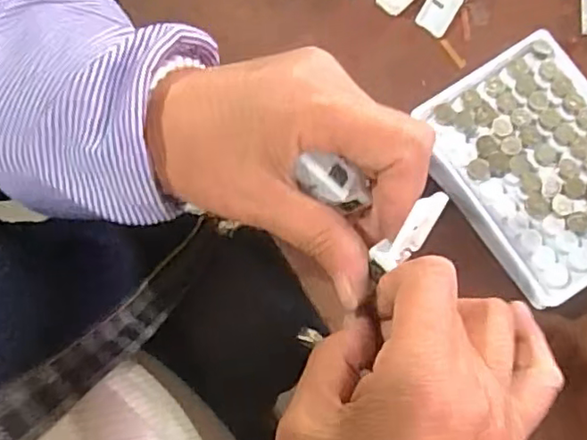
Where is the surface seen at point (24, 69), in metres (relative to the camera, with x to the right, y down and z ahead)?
(-0.109, -0.060, 0.259)

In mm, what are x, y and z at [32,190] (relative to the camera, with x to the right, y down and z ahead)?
(-110, -11, 265)

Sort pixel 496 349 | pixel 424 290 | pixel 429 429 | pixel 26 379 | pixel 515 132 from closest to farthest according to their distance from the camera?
pixel 429 429, pixel 424 290, pixel 496 349, pixel 26 379, pixel 515 132

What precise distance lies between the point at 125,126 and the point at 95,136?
1.2cm

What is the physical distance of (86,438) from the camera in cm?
28.7

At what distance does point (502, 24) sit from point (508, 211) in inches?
5.43

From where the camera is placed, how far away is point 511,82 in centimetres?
33.8

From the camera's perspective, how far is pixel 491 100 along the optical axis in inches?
13.19

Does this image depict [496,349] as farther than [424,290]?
Yes

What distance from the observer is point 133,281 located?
0.385 meters

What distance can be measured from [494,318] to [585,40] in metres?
0.231

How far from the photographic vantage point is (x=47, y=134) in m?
0.250

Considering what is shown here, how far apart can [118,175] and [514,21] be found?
10.89 inches

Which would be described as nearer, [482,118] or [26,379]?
[26,379]

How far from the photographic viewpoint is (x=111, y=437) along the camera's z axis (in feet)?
0.988

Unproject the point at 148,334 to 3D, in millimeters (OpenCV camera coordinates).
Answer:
(-89, 72, 369)

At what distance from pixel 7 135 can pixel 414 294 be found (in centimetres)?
17.9

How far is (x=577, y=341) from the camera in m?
0.328

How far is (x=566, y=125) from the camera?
13.04 inches

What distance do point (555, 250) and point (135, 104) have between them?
224mm

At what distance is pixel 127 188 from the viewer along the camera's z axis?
25.0 cm

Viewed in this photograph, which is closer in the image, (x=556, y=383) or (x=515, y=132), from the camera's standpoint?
(x=556, y=383)

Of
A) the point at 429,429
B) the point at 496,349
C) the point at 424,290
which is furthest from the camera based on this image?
the point at 496,349
